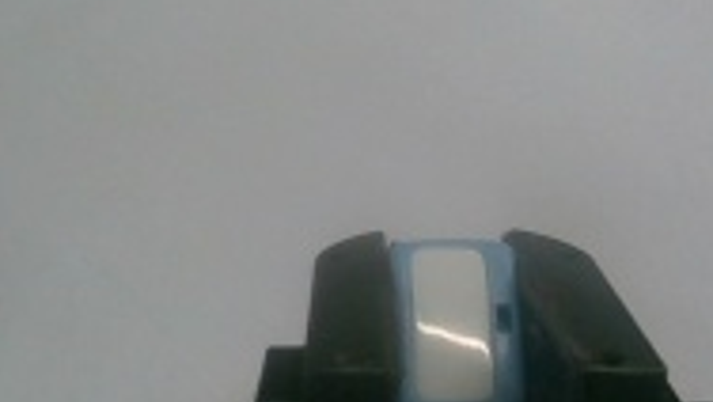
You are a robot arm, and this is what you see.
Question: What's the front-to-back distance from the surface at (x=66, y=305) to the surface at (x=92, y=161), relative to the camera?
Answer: About 40 millimeters

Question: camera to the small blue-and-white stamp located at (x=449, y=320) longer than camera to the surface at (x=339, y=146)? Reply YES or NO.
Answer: NO

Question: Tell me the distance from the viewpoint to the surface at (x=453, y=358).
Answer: About 90 millimeters

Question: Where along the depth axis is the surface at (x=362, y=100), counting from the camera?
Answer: About 257 millimeters

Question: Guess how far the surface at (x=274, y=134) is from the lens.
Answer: About 253 millimeters

